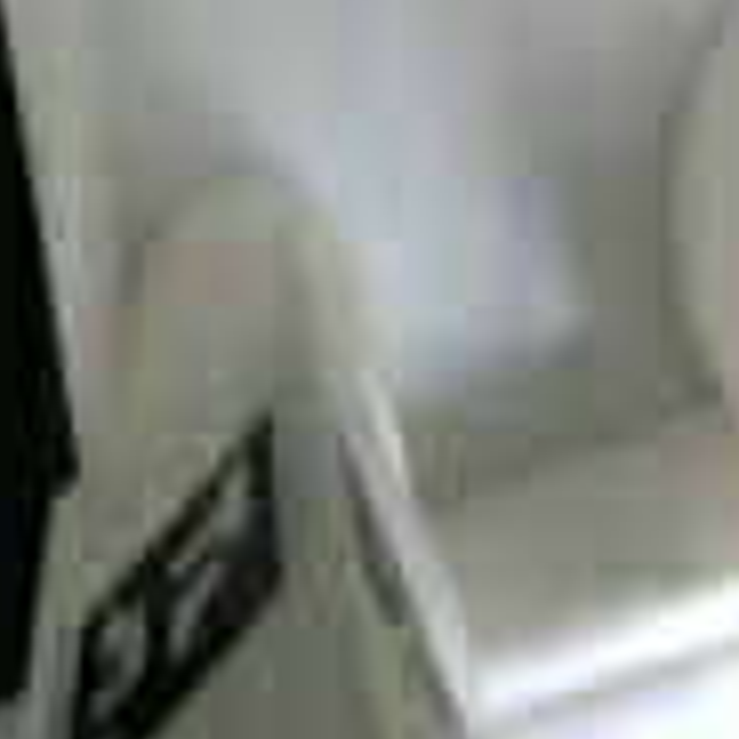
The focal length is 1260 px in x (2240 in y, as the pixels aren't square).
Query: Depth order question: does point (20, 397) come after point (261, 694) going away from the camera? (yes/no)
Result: Yes
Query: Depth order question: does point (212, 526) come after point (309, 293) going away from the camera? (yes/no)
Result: No
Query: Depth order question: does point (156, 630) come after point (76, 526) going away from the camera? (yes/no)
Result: No
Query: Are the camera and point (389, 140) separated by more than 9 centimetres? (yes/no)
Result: Yes
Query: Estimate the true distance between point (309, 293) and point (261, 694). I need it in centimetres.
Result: That's roughly 4.4 centimetres.
